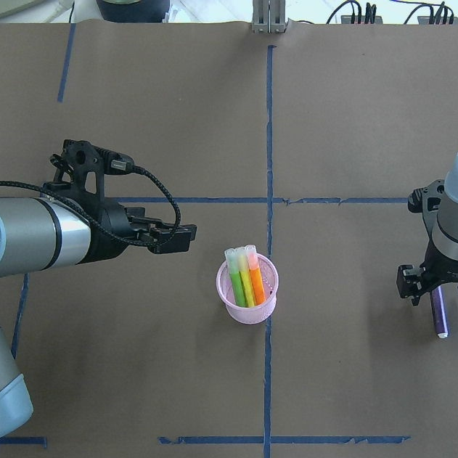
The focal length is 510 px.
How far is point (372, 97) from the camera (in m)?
0.977
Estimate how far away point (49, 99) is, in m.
0.973
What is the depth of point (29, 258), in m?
0.484
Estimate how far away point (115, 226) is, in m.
0.573
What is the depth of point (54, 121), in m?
0.949
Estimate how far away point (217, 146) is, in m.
0.936
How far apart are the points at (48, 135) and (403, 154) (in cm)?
65.7
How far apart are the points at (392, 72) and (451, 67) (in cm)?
12.2
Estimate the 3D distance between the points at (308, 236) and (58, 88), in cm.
56.8
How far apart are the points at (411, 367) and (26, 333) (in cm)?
61.5
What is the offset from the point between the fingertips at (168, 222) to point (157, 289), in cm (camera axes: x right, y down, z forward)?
-4.5, 10.1, 12.2
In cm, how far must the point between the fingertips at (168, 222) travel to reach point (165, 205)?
17.7
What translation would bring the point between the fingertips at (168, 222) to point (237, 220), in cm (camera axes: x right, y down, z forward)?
8.3, -1.7, 17.2
